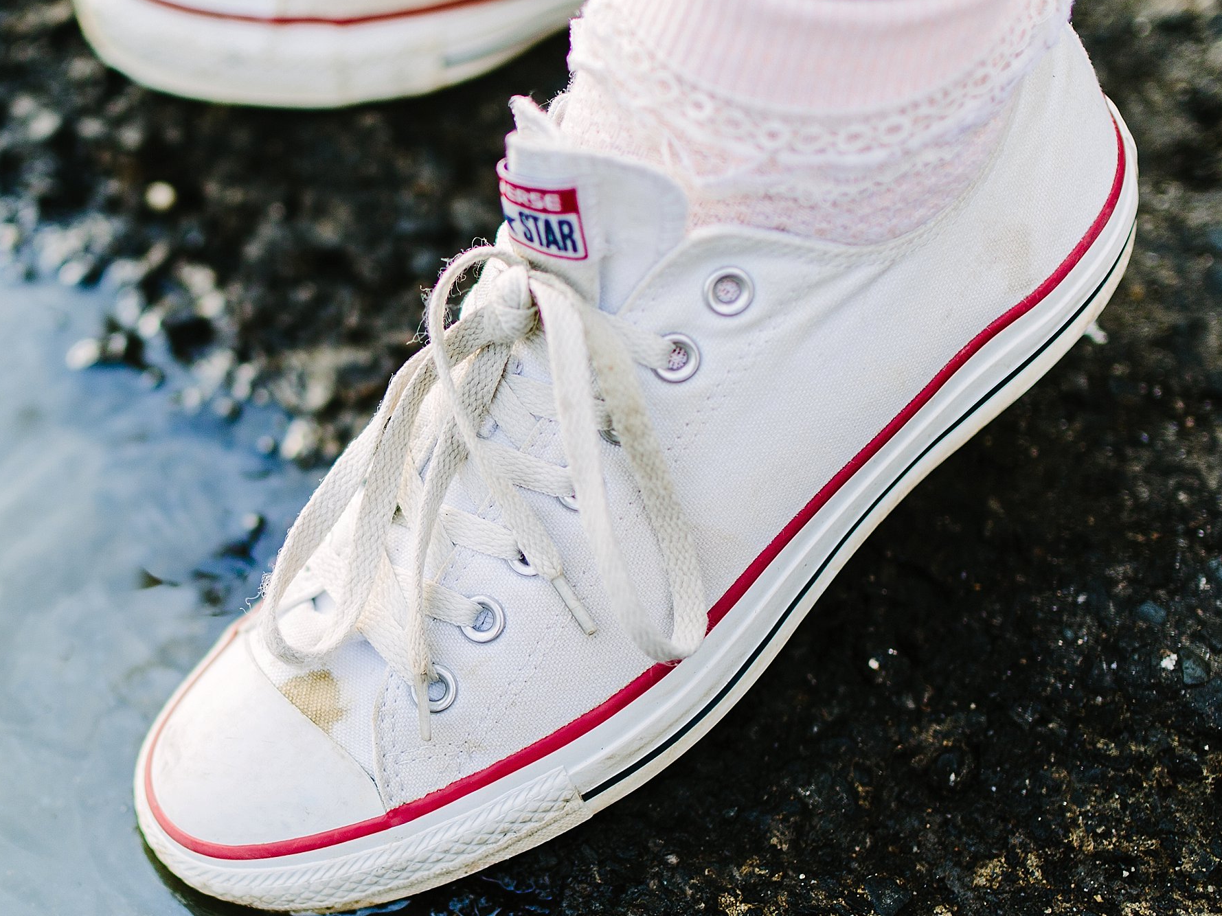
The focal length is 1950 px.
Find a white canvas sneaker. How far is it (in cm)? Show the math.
Location: (613, 500)
Edges: (165, 860), (1103, 104)
Size in the image = sqrt((1103 - 165)^2 + (860 - 104)^2) = 1205 px
Real size: about 25.2 cm
Distance = focal length * real size / size in the image = 1950 * 25.2 / 1205 = 40.8 cm
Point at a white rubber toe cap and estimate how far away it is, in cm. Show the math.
Location: (249, 766)
Edges: (165, 713), (341, 829)
Size in the image = sqrt((341 - 165)^2 + (829 - 713)^2) = 211 px
Real size: about 4.4 cm
Distance = focal length * real size / size in the image = 1950 * 4.4 / 211 = 40.7 cm
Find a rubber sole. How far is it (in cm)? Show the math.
Location: (696, 675)
Edges: (249, 906), (1129, 257)
Size in the image = sqrt((1129 - 249)^2 + (906 - 257)^2) = 1093 px
Real size: about 23.2 cm
Distance = focal length * real size / size in the image = 1950 * 23.2 / 1093 = 41.4 cm
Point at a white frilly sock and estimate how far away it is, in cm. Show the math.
Location: (810, 77)
Edges: (569, 86), (1026, 72)
Size in the image = sqrt((1026 - 569)^2 + (86 - 72)^2) = 457 px
Real size: about 8.6 cm
Distance = focal length * real size / size in the image = 1950 * 8.6 / 457 = 36.7 cm
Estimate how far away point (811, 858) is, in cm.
41.8
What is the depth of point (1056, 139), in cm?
40.3
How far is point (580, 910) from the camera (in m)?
0.42
